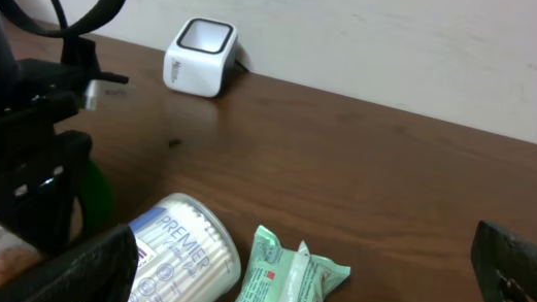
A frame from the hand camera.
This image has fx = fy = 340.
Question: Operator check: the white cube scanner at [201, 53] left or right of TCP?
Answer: left

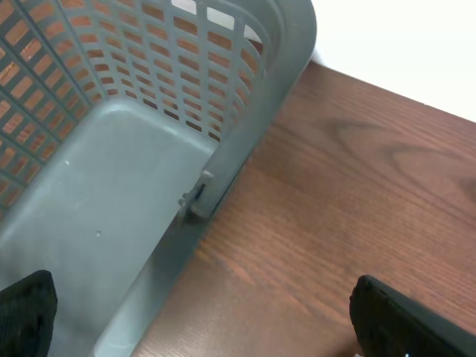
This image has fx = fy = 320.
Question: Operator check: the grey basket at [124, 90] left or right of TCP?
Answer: left

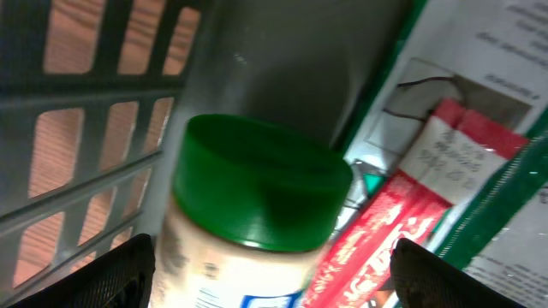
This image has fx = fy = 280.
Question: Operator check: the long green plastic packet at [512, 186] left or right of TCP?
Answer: right

